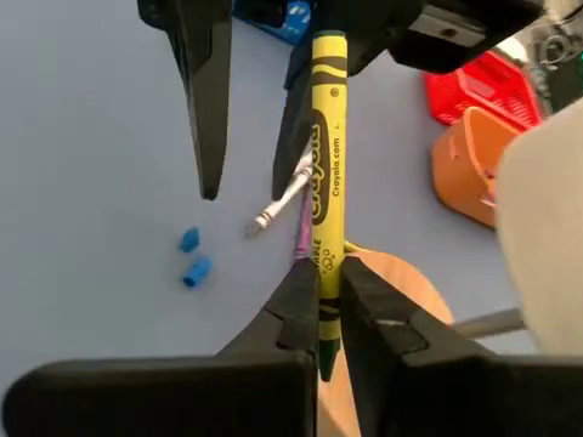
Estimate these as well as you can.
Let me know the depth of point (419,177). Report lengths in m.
That's 0.423 m.

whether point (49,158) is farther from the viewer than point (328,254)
Yes

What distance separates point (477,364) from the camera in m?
That's 0.042 m.

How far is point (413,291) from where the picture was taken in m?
Point (413,291) sits about 0.304 m away.

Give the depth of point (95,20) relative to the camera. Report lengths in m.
Depth: 0.298 m.

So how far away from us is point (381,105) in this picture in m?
0.444 m from the camera.

